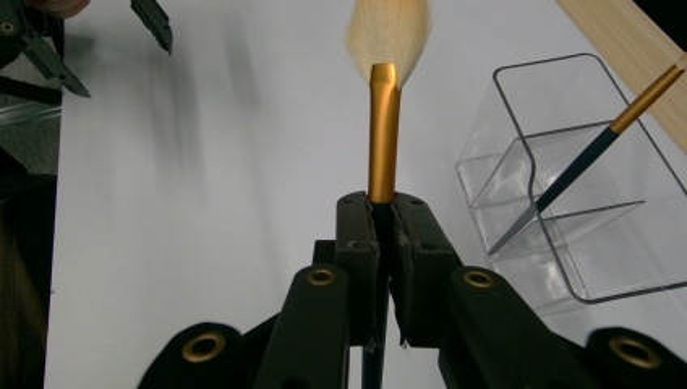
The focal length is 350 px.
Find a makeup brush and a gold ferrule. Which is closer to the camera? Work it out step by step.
Makeup brush: at (647, 98), depth ≈ 17.0 cm
Gold ferrule: at (384, 93), depth ≈ 8.9 cm
Compare the depths: 8.9 < 17.0
Closer to the camera: gold ferrule
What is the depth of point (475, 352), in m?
0.06
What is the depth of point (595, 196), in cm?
22.0
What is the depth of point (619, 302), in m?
0.24
